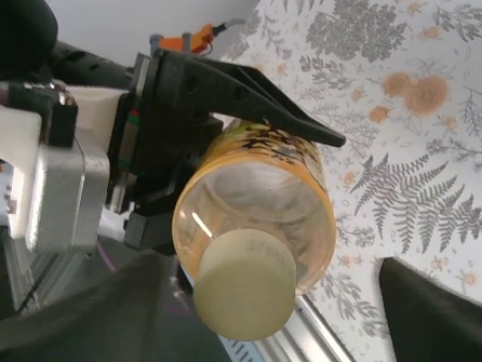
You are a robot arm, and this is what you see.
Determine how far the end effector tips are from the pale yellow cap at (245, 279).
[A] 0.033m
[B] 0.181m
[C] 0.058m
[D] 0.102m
A
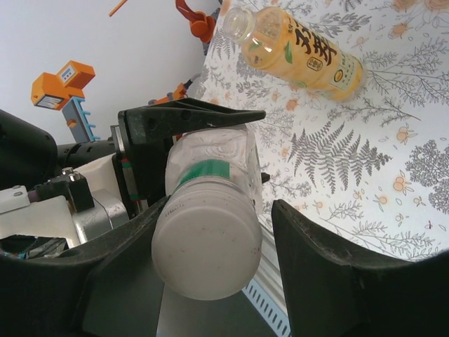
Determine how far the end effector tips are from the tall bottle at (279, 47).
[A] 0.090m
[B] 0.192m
B
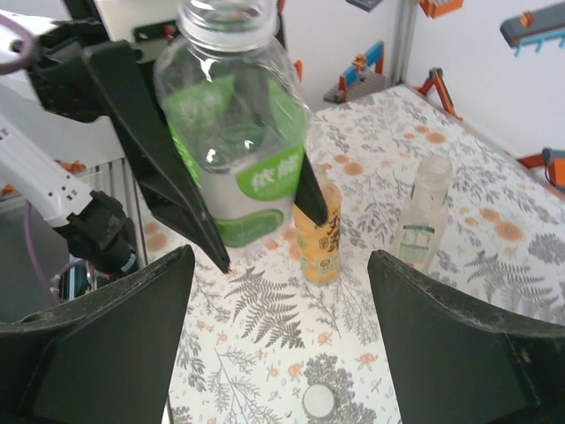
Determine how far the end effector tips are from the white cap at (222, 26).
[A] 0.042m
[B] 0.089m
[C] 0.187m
B
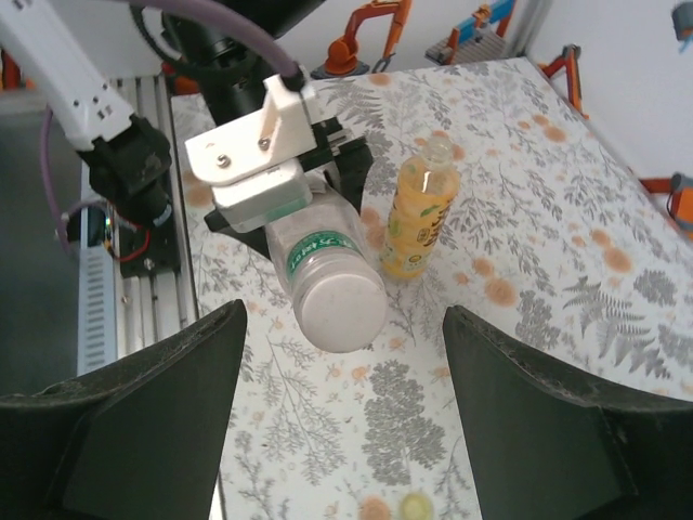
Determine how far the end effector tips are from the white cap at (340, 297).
0.029m
